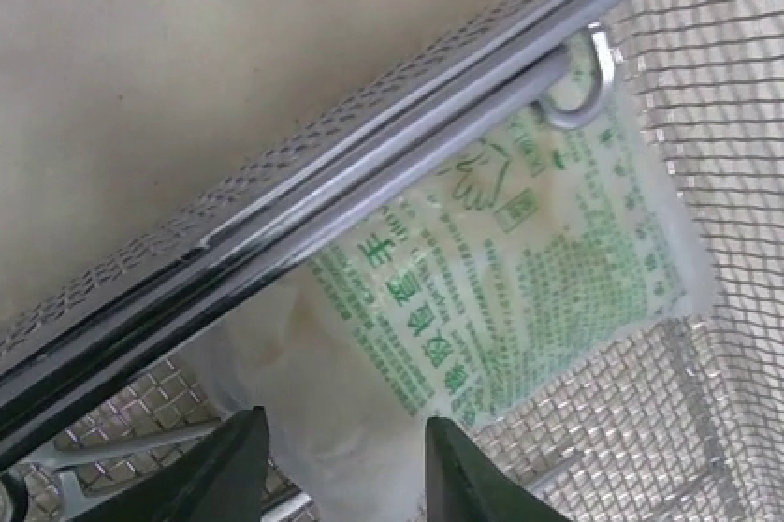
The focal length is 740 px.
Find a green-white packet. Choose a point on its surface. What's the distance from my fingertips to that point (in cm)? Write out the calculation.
Where the fingertips would meet: at (344, 430), depth ≈ 14.9 cm
Green-white packet: at (526, 283), depth ≈ 15.9 cm
Ahead = object depth - fingertip depth = 15.9 - 14.9 = 1.0 cm
Right of the fingertips ≈ 3.9 cm
Down from the fingertips ≈ -3.1 cm
Total distance = √(ahead² + right² + down²) = √(1.0² + 3.9² + (-3.1)²) = 5.1 cm
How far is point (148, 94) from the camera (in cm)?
14.5
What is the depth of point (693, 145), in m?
0.198
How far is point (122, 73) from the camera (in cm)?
14.2
